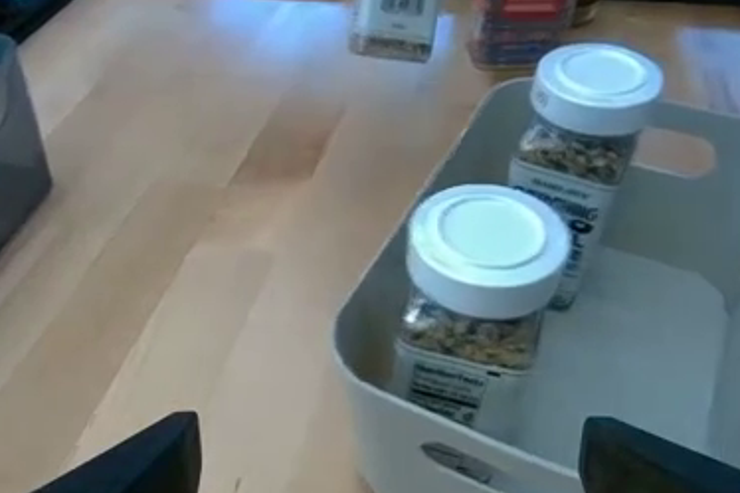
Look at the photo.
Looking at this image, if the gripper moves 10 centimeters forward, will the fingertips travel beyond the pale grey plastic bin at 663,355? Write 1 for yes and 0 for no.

0

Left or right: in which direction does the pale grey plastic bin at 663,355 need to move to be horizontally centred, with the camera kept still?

Left

